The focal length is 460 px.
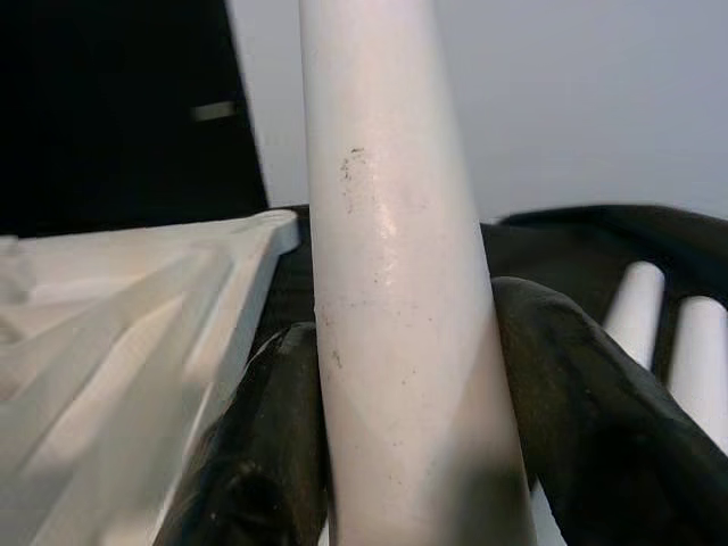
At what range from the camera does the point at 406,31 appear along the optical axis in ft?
0.294

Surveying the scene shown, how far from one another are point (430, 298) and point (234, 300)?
0.303 m

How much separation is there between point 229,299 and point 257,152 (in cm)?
37.4

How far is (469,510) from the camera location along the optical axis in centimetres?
6.6

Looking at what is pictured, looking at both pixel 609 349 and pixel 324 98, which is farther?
pixel 324 98

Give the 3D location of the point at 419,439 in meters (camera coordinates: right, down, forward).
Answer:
(0.007, 0.025, 0.067)

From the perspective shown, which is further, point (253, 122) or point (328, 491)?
point (253, 122)

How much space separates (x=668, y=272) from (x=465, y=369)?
0.348 metres

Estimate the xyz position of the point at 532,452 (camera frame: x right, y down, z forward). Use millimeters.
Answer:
(24, 27, 68)

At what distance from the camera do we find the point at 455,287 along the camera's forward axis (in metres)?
0.076

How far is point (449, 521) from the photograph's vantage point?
65mm

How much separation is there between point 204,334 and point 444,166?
0.270 metres

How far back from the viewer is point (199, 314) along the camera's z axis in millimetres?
332

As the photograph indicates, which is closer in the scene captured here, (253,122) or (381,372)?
(381,372)

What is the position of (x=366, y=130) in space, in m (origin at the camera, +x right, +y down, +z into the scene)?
(0.000, -0.025, 0.083)

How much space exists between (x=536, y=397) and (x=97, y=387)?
0.934 feet

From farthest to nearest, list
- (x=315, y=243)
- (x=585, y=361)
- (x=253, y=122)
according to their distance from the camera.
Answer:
(x=253, y=122)
(x=315, y=243)
(x=585, y=361)

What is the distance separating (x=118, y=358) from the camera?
11.71 inches

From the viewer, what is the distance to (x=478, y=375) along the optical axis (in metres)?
0.073

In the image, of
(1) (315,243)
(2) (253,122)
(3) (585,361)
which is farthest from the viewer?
(2) (253,122)

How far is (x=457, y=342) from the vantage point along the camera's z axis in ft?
0.240

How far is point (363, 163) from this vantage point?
81 mm

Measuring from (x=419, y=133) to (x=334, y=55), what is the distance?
24 mm
